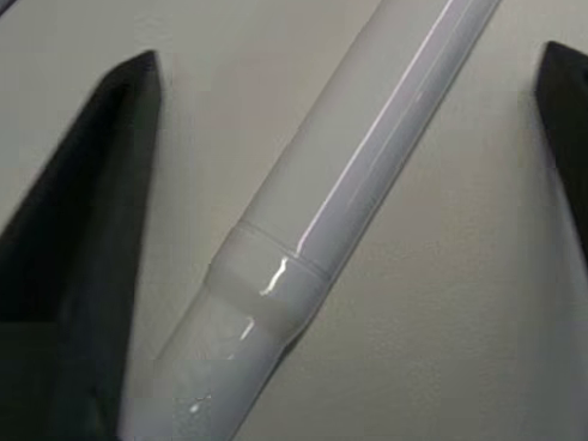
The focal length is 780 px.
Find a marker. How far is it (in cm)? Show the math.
Pixel: (430, 29)
Opposite edges: (343, 56), (435, 111)
Span in pixels = √((435 − 343)² + (111 − 56)²) = 107 px
Real span ≈ 1.7 cm
Distance from the camera = focal length × real span ÷ span in pixels = 780 × 1.7 ÷ 107 = 12.4 cm
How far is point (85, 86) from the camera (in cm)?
13.7
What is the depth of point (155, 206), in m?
0.128
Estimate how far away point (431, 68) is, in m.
0.121
